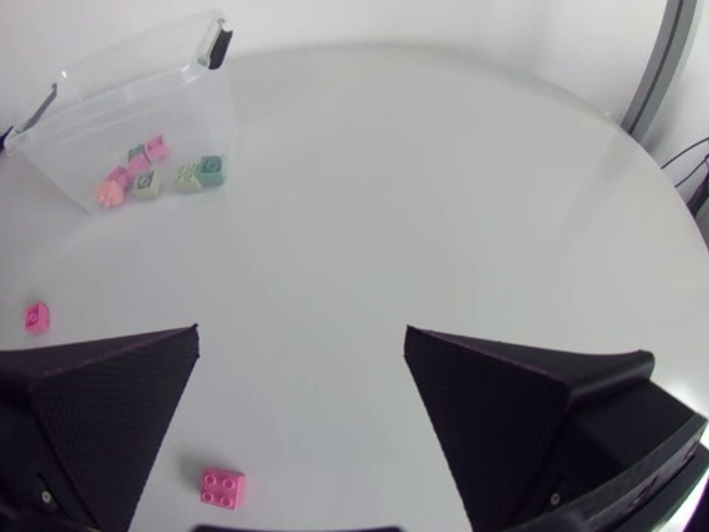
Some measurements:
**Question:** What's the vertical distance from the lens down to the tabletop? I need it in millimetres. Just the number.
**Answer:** 291

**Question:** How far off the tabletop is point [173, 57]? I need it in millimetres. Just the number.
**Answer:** 132

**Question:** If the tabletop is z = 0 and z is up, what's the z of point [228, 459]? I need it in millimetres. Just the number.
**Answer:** 0

